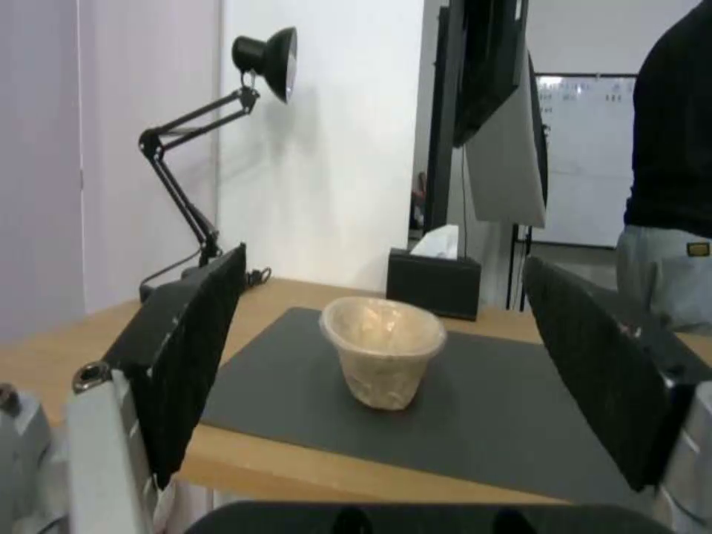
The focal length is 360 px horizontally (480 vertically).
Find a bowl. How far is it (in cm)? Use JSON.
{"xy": [386, 340], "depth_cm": 50.6}
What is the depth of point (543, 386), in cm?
49.8
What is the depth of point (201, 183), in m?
0.987
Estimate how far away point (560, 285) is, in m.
0.108
